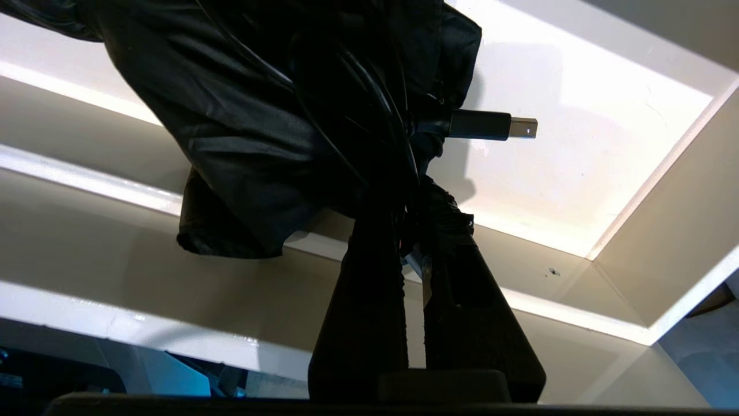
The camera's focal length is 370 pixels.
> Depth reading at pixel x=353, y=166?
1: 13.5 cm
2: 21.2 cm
1
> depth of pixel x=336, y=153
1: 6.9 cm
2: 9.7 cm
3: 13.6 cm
3
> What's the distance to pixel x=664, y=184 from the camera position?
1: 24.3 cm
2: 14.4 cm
1
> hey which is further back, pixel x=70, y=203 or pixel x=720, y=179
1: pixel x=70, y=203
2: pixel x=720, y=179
2
